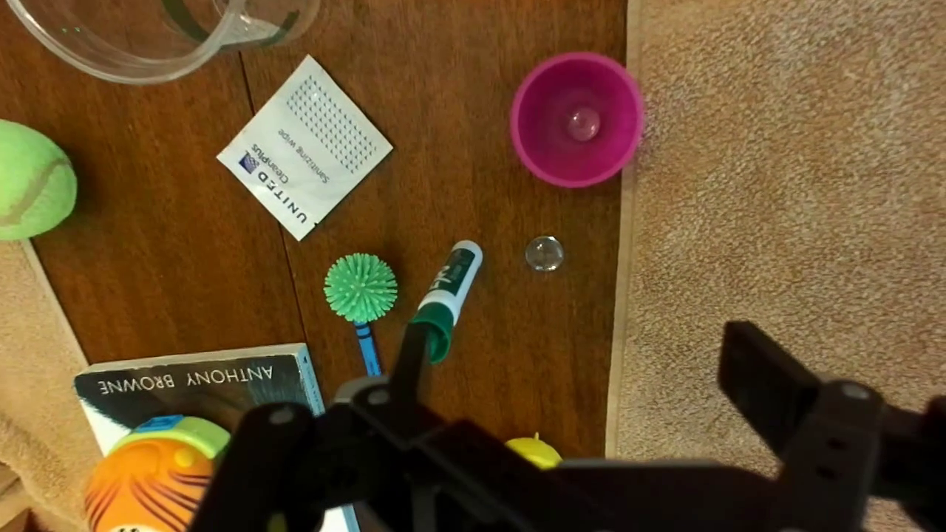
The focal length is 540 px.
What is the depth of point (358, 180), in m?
0.30
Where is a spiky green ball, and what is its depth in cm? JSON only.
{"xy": [361, 287], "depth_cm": 28.8}
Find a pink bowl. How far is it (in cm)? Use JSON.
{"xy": [536, 122], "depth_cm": 26.6}
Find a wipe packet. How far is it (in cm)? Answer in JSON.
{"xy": [307, 147], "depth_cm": 29.5}
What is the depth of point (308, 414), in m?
0.11
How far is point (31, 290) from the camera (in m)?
0.35
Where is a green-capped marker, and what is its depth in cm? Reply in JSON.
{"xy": [460, 276], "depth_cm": 25.1}
